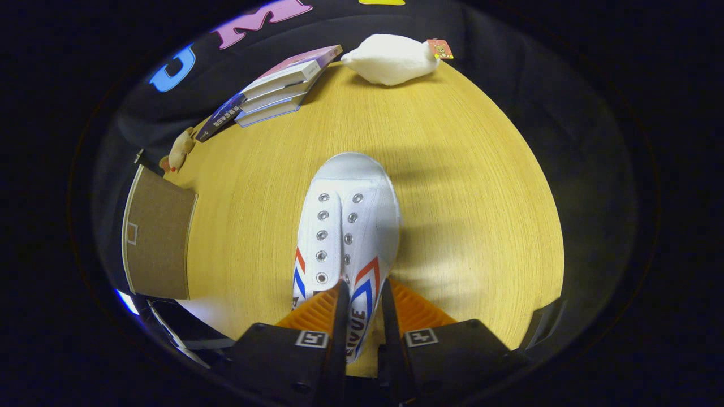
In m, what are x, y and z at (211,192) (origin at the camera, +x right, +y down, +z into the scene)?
(-0.303, -0.041, 0.266)

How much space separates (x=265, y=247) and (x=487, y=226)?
0.255 meters

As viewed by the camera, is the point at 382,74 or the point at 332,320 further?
the point at 382,74

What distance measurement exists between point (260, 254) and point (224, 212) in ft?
0.400

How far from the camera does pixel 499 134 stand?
198mm

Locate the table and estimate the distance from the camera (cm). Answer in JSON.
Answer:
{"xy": [464, 186], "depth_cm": 18.3}

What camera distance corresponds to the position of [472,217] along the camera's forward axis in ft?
0.556

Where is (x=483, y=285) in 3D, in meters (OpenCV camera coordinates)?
(0.115, 0.084, 0.142)

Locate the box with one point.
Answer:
(158, 237)

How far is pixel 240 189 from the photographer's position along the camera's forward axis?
247mm

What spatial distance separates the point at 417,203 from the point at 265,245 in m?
0.189

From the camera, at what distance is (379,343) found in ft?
0.449

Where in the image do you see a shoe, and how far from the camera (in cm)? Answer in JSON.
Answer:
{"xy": [345, 226], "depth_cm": 14.7}

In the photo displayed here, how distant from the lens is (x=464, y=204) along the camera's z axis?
17.6 centimetres

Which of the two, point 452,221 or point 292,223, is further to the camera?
point 292,223

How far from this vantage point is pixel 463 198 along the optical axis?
17.8cm

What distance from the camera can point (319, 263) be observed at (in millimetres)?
137

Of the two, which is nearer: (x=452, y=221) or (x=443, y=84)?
(x=452, y=221)

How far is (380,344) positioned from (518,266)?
0.169 m

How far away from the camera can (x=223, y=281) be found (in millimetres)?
196
